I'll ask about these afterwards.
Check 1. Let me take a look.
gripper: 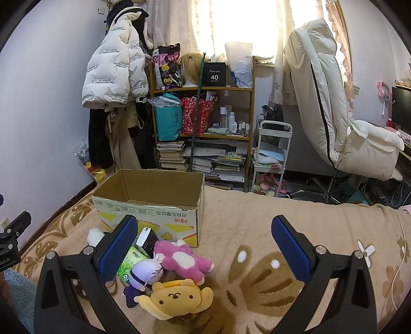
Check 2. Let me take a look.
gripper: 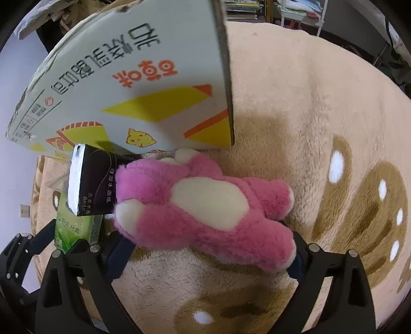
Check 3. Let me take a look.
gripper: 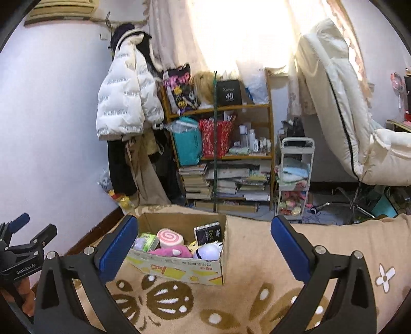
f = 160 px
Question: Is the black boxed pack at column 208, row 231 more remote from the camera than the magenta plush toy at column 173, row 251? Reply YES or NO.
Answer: YES

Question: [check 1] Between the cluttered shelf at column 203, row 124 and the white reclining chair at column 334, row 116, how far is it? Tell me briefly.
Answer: 79 cm or so.

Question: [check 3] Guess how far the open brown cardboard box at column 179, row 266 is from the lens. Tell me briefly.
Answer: About 28 cm.

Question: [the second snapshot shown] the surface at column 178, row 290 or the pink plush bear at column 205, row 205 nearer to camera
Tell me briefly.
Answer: Going with the pink plush bear at column 205, row 205.

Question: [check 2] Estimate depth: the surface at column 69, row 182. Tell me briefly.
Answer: Roughly 8 cm.

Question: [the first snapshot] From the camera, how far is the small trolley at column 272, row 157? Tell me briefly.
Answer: Its depth is about 90 cm.

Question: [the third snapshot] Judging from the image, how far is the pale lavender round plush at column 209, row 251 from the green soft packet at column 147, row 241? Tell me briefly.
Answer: approx 16 cm

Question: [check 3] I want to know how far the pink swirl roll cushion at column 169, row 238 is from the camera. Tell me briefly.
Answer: 39 cm.

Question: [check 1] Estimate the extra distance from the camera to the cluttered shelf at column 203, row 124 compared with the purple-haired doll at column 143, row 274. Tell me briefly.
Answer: About 83 cm further away.

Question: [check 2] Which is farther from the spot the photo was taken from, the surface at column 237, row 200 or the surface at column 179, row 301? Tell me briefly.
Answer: It's the surface at column 179, row 301.

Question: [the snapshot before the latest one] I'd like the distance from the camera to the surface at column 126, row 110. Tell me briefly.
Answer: Roughly 7 cm.

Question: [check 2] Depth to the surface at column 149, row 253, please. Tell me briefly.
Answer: Approximately 13 cm.

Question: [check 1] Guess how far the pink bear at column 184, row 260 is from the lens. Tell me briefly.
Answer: Somewhere near 25 cm.

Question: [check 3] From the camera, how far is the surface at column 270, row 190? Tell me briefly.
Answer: Approximately 107 cm.

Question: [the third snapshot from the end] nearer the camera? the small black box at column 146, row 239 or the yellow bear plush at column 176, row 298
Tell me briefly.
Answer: The yellow bear plush is closer.

